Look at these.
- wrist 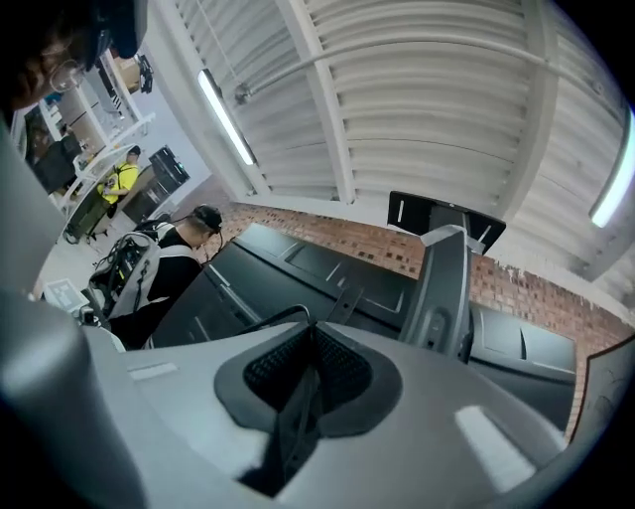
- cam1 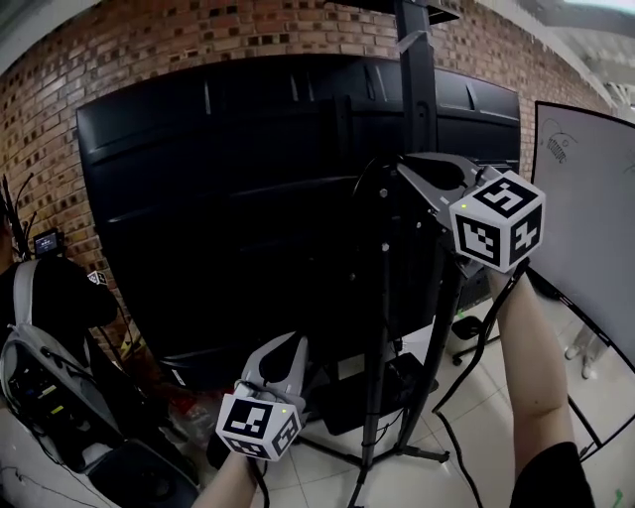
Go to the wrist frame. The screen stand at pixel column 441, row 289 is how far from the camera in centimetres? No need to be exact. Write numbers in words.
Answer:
fourteen centimetres
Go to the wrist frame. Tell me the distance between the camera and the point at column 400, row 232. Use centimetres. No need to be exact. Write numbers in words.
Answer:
one hundred thirteen centimetres
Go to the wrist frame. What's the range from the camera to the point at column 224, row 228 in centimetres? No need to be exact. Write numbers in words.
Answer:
one hundred ninety-five centimetres
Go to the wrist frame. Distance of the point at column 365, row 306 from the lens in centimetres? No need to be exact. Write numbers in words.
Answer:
twenty-five centimetres
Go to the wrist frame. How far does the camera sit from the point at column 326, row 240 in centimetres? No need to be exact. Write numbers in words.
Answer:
one hundred twenty-seven centimetres
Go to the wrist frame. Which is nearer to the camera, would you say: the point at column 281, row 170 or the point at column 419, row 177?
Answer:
the point at column 419, row 177
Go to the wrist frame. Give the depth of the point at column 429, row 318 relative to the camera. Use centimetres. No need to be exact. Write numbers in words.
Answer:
thirteen centimetres
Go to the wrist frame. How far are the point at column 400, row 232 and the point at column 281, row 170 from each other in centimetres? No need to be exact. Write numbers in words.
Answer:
one hundred sixty-two centimetres
